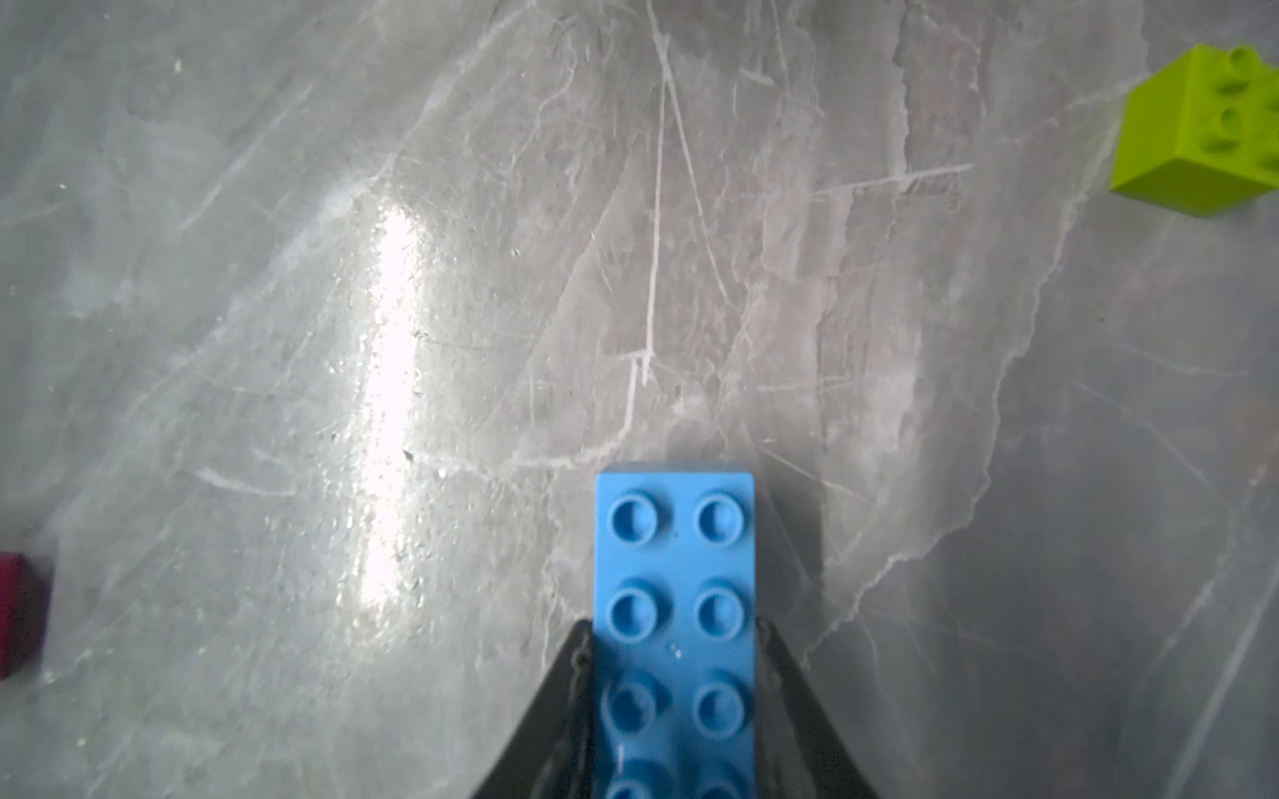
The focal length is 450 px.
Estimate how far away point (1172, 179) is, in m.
0.127
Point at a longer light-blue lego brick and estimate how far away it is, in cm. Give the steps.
Pixel: (672, 520)
Edge pixels: (594, 632), (754, 632)
Size in pixels = 754 − 594 = 160 px
Physical size ≈ 3.0 cm
Depth = focal length × physical size ÷ size in pixels = 450 × 3.0 ÷ 160 = 8.4 cm
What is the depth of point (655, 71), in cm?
13.6
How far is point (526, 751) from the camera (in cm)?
6.0
